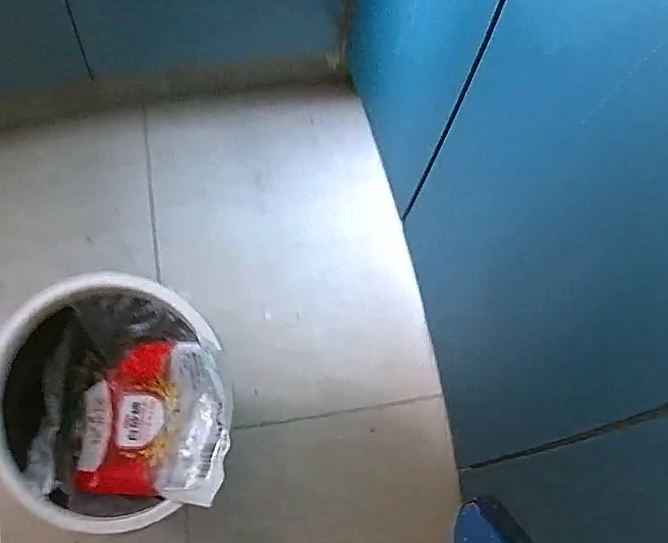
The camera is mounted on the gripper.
Where along the depth axis is point 404,106, counting from the camera? Tell me briefly.
In camera coordinates, point 404,106 has a depth of 67.3 cm.
Where along the depth axis is point 63,233, counting from the camera? Tell me briefly.
In camera coordinates, point 63,233 has a depth of 79.6 cm.
Where along the depth axis is point 45,372, counting from the camera? Tell me briefly.
In camera coordinates, point 45,372 has a depth of 51.4 cm.
Where along the depth axis is point 350,358, counting from the camera? Tell me briefly.
In camera coordinates, point 350,358 has a depth of 78.4 cm.
Where along the depth axis is point 73,483, counting from the camera? Tell me briefly.
In camera coordinates, point 73,483 has a depth of 46.8 cm.
Where along the depth axis is point 621,514, counting from the camera? Tell me briefly.
In camera coordinates, point 621,514 has a depth of 32.8 cm.
What is the true 3D distance from point 350,358 to point 63,233? Tell me briefly.
The segment joining point 350,358 and point 63,233 has a length of 48.4 cm.
